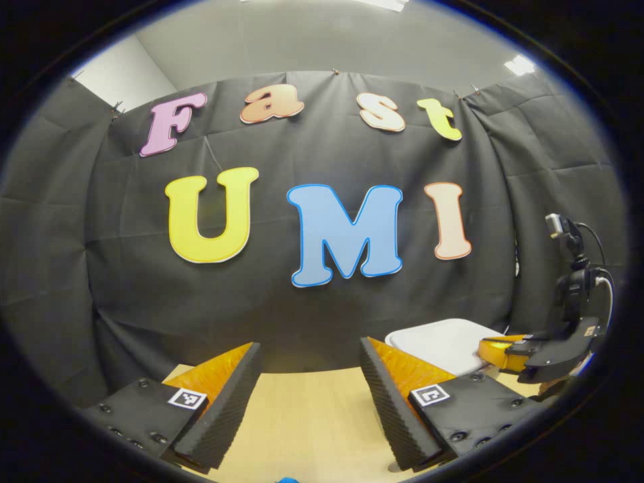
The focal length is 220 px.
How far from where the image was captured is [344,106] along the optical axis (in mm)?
675

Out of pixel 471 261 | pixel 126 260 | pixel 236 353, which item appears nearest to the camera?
pixel 236 353

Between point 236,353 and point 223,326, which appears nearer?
point 236,353

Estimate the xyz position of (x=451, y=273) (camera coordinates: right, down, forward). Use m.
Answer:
(0.493, 0.131, 0.699)

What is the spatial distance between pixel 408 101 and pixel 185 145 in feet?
3.155

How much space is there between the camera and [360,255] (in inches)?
25.98

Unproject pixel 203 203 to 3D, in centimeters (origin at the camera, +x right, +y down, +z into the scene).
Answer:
(-38.3, -14.4, 61.4)

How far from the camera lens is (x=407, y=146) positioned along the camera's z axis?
696 millimetres

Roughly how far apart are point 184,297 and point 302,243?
450mm

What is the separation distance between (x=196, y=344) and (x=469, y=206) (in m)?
1.203

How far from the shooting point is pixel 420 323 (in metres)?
0.679

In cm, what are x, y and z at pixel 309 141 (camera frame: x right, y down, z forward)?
(-3.7, -38.9, 66.0)

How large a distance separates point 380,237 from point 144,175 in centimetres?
91.7

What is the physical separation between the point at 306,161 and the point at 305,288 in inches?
18.21

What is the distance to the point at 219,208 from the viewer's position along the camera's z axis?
0.619m

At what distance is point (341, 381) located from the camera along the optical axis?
22.69 inches

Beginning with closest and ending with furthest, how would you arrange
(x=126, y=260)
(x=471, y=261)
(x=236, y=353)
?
(x=236, y=353), (x=126, y=260), (x=471, y=261)

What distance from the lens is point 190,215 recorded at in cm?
59.8

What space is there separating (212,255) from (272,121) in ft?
1.868

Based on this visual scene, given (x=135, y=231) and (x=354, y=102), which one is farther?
(x=354, y=102)

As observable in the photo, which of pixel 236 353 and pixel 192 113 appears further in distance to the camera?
pixel 192 113

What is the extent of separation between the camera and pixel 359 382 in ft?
1.832

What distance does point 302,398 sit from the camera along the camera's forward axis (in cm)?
48.5
